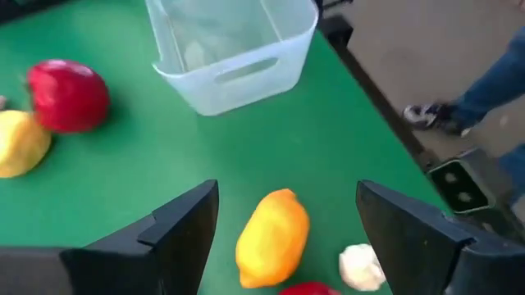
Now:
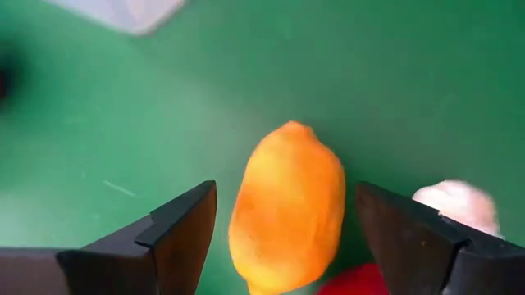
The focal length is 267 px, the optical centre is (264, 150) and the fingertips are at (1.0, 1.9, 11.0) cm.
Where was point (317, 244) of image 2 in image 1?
[290, 251]
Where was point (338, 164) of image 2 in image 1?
[306, 215]
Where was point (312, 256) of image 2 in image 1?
[285, 258]
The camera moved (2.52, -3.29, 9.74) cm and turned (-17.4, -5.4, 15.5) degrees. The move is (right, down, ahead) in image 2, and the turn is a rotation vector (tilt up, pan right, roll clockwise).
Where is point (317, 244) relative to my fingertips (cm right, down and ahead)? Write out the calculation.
Match in image 1: (290, 251)
Lens distortion: small
Corrected for the turn = (290, 251) rotated by (17.4, 5.4, -15.5) degrees = (328, 154)
Parallax in y = 154 − 244 = -90 px
Pixels from centre = 154 − 150 = 4 px
Depth = (focal length × move down − pixels from centre × move ahead) ÷ parallax = (267 × (-3.29) − 4 × 9.74) ÷ (-90) = (-878.43 − 38.96) ÷ (-90) = -917.39 ÷ (-90) = 10.2 cm
Right of the camera = (x − centre x) × depth ÷ focal length = (317 − 264) × 10.2 ÷ 267 = 2.0 cm
Down from the camera = (y − centre y) × depth ÷ focal length = (244 − 150) × 10.2 ÷ 267 = 3.6 cm
Offset = (right, down, depth) − fingertips = (2.0, 3.6, 10.2) − (1.0, 1.9, 11.0) = (1.0, 1.7, -0.8) cm
Is that point where the fingertips would close? maybe
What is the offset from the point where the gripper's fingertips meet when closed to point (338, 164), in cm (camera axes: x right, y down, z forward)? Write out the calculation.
Match in image 1: (306, 215)
Lens distortion: small
Corrected for the turn = (306, 215) rotated by (17.4, 5.4, -15.5) degrees = (336, 117)
Parallax in y = 117 − 164 = -47 px
Pixels from centre = 117 − 150 = -33 px
Depth = (focal length × move down − pixels from centre × move ahead) ÷ parallax = (267 × (-3.29) − (-33) × 9.74) ÷ (-47) = (-878.43 − (-321.42)) ÷ (-47) = -557.01 ÷ (-47) = 11.9 cm
Right of the camera = (x − centre x) × depth ÷ focal length = (338 − 264) × 11.9 ÷ 267 = 3.3 cm
Down from the camera = (y − centre y) × depth ÷ focal length = (164 − 150) × 11.9 ÷ 267 = 0.6 cm
Offset = (right, down, depth) − fingertips = (3.3, 0.6, 11.9) − (1.0, 1.9, 11.0) = (2.3, -1.3, 0.9) cm
Is that point where the fingertips would close? maybe
